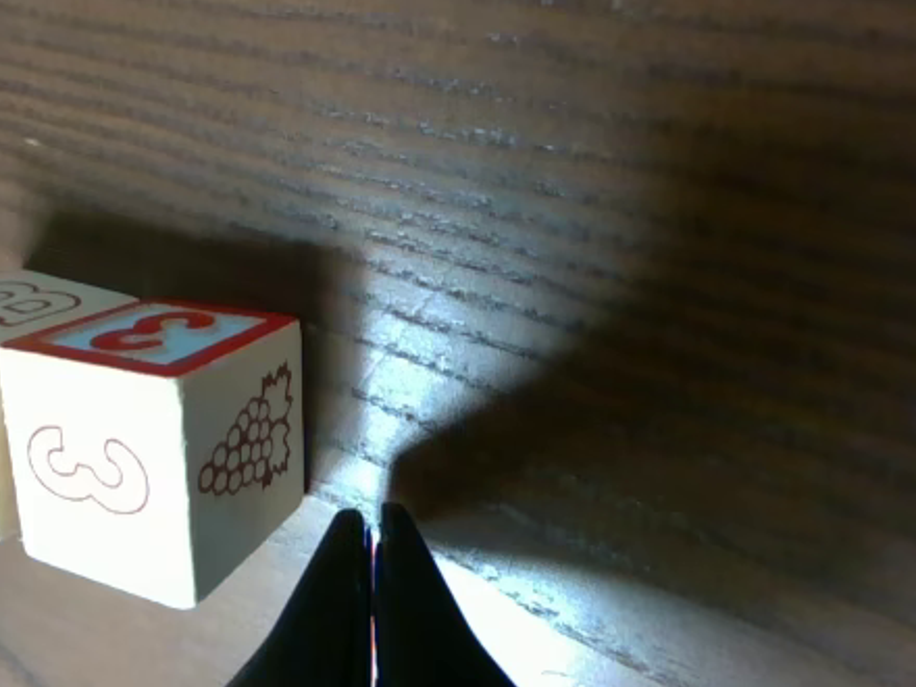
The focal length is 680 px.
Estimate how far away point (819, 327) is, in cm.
7.4
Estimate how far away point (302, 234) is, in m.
0.098
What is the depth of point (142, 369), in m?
0.078
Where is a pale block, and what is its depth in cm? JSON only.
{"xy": [150, 392], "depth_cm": 7.7}
